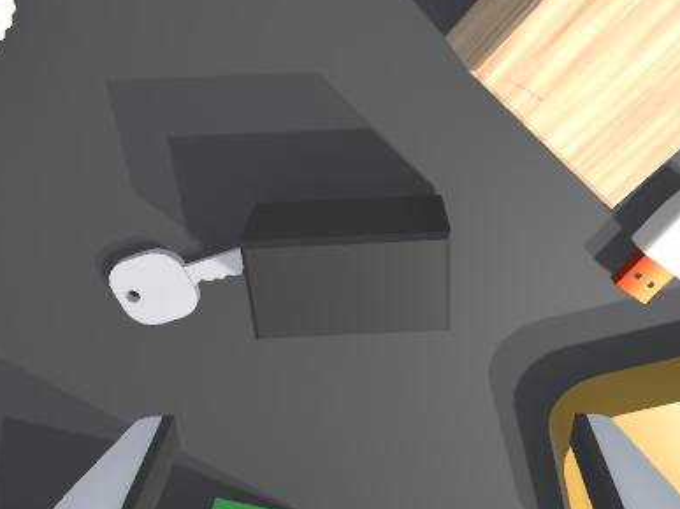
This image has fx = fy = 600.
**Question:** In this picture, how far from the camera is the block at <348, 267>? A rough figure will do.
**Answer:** 14 centimetres

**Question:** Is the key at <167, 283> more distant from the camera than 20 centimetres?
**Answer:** no

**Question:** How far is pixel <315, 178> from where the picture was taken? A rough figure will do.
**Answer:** 16 centimetres

